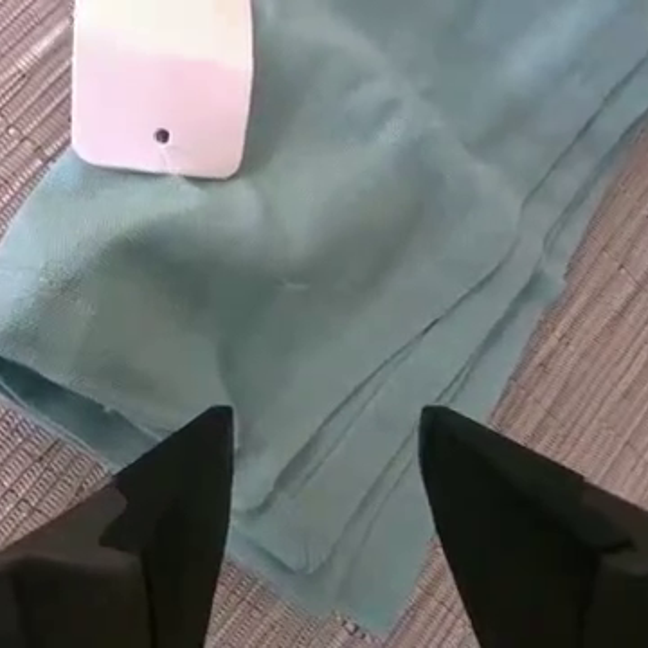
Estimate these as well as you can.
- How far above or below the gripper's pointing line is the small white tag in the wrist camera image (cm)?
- 6.9 cm up
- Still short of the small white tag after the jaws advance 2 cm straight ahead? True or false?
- true
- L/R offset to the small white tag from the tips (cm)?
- 3.4 cm left
